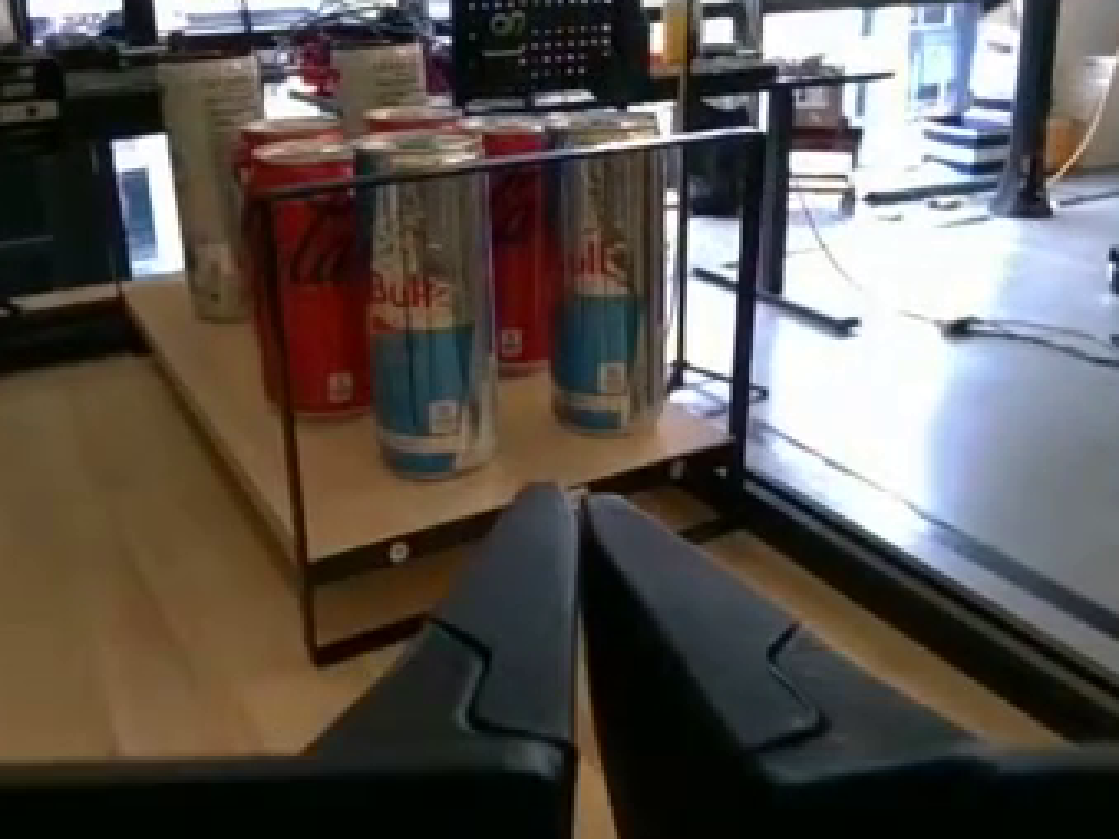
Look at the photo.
the can at [427, 216] width, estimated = 4.9 cm
the can at [427, 216] longest dimension = 13.9 cm
the can at [427, 216] camera distance = 41.0 cm
the can at [427, 216] / the red canned beverage at [325, 282] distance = 8.8 cm
the red canned beverage at [325, 282] z distance from camera = 47.9 cm
